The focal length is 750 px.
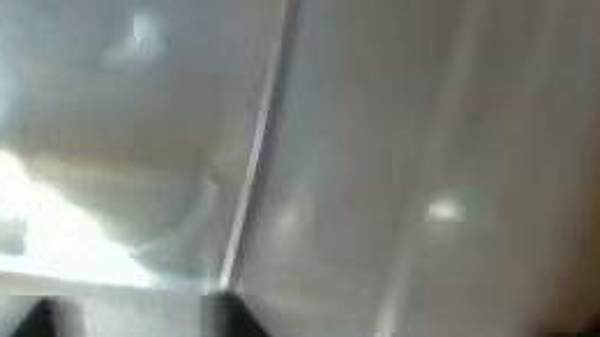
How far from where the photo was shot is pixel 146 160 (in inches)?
7.57

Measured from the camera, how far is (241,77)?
185mm

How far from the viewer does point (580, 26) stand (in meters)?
0.190

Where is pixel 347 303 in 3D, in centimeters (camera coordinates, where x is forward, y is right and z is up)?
(21.8, 1.1, -3.6)

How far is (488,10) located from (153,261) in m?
0.106

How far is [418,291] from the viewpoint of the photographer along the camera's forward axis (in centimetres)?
21.9

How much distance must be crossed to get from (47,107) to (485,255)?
12.1 centimetres

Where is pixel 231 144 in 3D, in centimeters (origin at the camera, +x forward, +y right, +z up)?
(19.3, -1.8, 0.6)

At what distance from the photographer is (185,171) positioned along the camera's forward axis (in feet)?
0.641

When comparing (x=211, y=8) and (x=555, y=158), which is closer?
(x=211, y=8)

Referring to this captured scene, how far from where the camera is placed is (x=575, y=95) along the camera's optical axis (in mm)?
198

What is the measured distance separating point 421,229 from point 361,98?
0.041 m

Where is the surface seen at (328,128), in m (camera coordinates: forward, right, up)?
(0.194, 0.006, 0.010)

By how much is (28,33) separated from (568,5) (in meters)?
0.128

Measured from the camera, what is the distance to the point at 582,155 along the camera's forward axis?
0.205m

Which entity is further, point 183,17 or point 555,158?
point 555,158

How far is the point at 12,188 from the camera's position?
191mm

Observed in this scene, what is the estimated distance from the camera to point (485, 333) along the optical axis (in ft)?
0.744

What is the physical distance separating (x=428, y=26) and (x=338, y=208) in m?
0.052

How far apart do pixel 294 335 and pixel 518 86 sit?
9.0 cm
